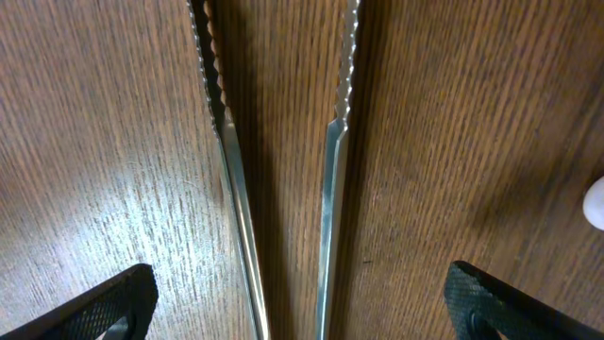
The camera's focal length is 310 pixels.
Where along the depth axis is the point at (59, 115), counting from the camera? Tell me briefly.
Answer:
Maybe 10.1 centimetres.
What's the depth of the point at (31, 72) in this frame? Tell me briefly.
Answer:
About 9.6 centimetres from the camera.
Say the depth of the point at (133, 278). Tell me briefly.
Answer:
I'd estimate 8.4 centimetres.
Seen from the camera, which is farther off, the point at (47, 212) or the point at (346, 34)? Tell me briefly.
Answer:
The point at (47, 212) is further.
